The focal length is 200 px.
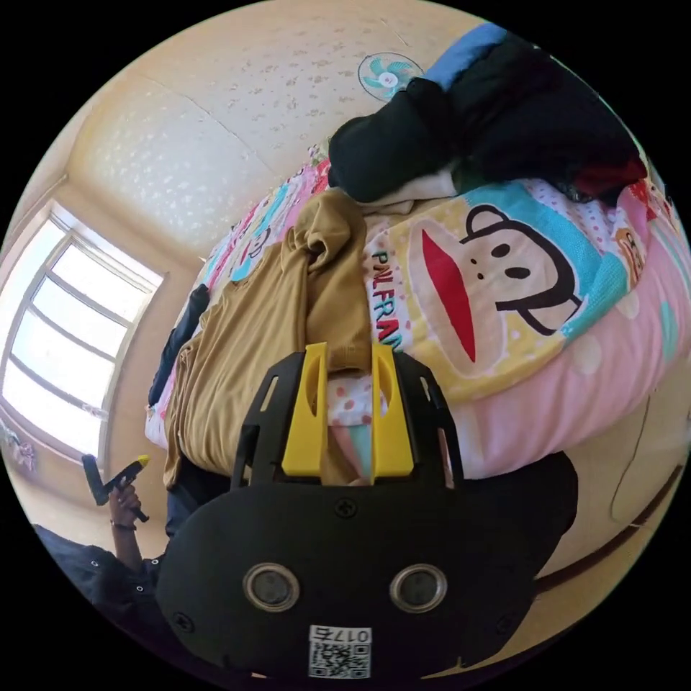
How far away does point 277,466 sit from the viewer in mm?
61

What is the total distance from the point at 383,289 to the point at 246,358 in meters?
0.26

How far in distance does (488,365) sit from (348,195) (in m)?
0.34

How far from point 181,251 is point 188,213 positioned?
0.52 m

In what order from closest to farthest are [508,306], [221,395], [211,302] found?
[508,306], [221,395], [211,302]

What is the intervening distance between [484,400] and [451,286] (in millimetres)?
117

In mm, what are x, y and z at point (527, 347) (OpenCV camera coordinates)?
(147, -4, 124)

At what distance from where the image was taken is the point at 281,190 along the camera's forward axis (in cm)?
113.3

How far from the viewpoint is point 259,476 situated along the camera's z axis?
0.06 metres

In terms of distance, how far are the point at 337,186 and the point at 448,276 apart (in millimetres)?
311

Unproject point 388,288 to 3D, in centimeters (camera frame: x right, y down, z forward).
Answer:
(5.0, -7.4, 22.5)

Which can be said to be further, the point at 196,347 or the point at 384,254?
the point at 196,347

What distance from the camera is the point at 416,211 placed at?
0.29 metres

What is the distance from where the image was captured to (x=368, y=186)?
0.861 feet

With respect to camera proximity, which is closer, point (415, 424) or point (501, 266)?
point (415, 424)

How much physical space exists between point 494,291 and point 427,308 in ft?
0.23

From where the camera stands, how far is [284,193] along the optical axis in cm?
102.0

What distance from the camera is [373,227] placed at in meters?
0.31

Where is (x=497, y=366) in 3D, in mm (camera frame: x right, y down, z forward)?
(123, 11, 137)

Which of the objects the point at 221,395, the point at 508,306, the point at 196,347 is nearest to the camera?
the point at 508,306

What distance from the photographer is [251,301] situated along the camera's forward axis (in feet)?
1.49

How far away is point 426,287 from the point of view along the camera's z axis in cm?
19.9

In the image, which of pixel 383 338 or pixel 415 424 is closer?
pixel 415 424
